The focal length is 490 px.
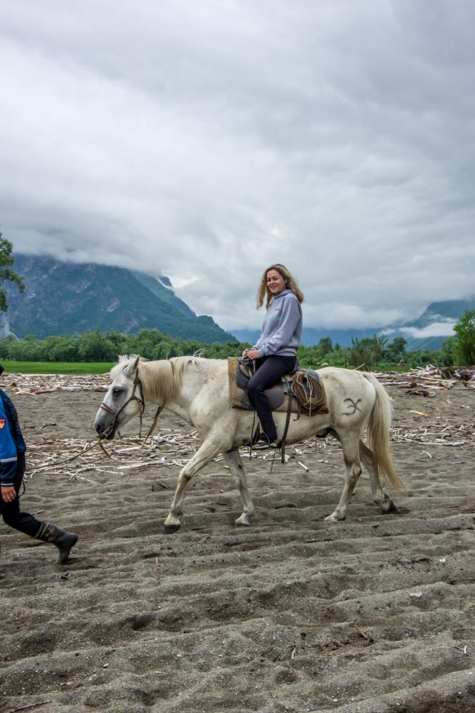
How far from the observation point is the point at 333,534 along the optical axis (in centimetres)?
579

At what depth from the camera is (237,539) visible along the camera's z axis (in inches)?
220

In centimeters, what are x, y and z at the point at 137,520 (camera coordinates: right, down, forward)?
(-128, 211, 627)

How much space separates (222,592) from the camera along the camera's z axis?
13.9ft

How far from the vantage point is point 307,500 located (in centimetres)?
725

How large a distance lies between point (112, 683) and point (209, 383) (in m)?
3.73

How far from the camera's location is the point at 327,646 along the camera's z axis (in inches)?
137

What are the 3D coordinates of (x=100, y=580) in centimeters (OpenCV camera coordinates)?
(-129, 212, 463)

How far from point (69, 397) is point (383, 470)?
51.7 feet

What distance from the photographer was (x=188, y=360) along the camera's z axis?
21.4ft

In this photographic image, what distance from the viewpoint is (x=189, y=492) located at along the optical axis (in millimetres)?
7751

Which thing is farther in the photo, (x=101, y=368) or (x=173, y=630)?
(x=101, y=368)

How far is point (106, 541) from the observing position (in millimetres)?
5610

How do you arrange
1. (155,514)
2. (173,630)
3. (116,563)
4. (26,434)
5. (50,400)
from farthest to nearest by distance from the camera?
(50,400) > (26,434) > (155,514) > (116,563) > (173,630)

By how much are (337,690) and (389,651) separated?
0.59 meters

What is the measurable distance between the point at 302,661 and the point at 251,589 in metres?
1.00

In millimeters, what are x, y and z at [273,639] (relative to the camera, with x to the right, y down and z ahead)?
(262, 2056, 3552)

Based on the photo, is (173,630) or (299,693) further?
(173,630)

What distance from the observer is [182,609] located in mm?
3989

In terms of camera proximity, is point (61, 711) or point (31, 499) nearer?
point (61, 711)

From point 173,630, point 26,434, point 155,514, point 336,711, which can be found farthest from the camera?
point 26,434

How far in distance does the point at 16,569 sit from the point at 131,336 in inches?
3017

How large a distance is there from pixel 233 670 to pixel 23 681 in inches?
53.5
